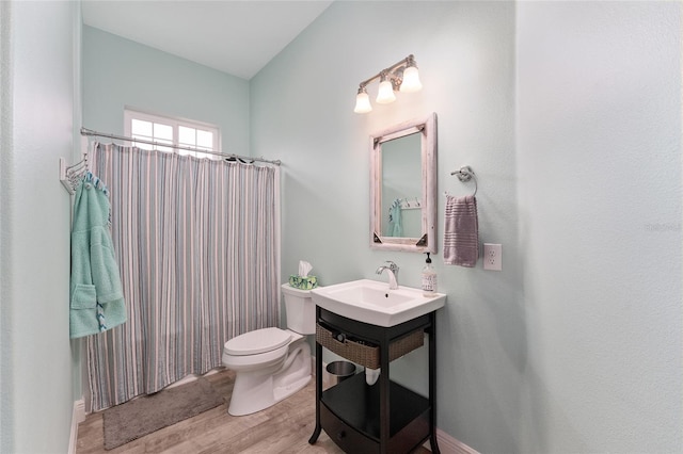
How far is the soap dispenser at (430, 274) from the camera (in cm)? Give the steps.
Edge pixels: (429, 252), (429, 296)
Real size ≈ 24.3 cm
Size in pixels = 296 - 252 = 44 px
Focal length ≈ 290 px
Distance = focal length × real size / size in pixels = 290 × 24.3 / 44 = 160.2 cm
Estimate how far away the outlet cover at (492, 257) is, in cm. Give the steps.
Edge pixels: (492, 243), (492, 270)
Real size ≈ 13.2 cm
Size in pixels = 270 - 243 = 27 px
Distance = focal length × real size / size in pixels = 290 × 13.2 / 27 = 141.8 cm
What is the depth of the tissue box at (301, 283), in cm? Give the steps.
Edge pixels: (288, 282), (318, 283)
Real size ≈ 23.5 cm
Size in pixels = √((318 - 288)² + (283 - 282)²) = 30 px
Distance = focal length × real size / size in pixels = 290 × 23.5 / 30 = 227.2 cm
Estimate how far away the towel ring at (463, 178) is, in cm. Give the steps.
Edge pixels: (450, 172), (476, 195)
Real size ≈ 17.8 cm
Size in pixels = √((476 - 450)² + (195 - 172)²) = 35 px
Distance = focal length × real size / size in pixels = 290 × 17.8 / 35 = 147.5 cm
